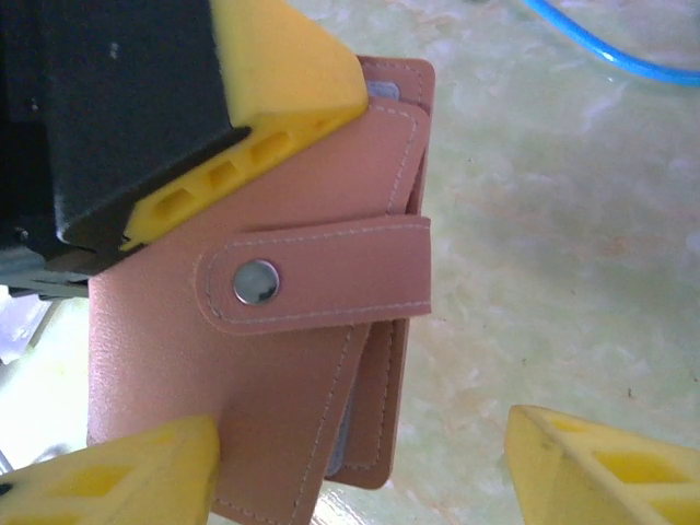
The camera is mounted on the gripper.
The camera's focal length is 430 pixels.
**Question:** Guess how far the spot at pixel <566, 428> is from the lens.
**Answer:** In camera coordinates, the spot at pixel <566, 428> has a depth of 7.9 cm.

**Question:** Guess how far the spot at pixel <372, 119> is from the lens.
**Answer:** In camera coordinates, the spot at pixel <372, 119> has a depth of 10.0 cm.

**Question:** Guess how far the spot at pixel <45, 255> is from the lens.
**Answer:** In camera coordinates, the spot at pixel <45, 255> has a depth of 7.7 cm.

